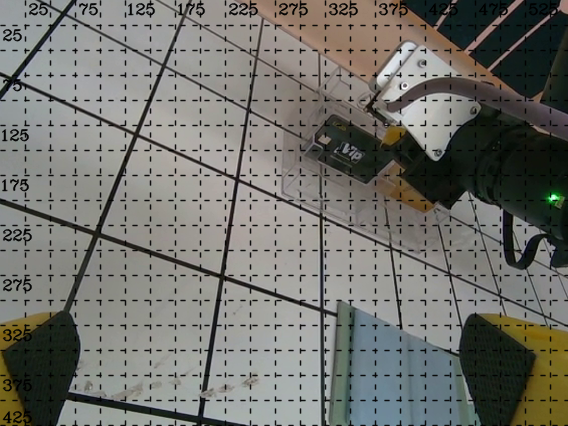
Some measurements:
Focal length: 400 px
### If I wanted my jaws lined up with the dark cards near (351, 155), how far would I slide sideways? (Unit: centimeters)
8.6 cm right

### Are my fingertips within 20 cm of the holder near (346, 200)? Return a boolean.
false

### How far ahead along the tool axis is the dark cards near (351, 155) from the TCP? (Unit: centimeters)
30.7 cm

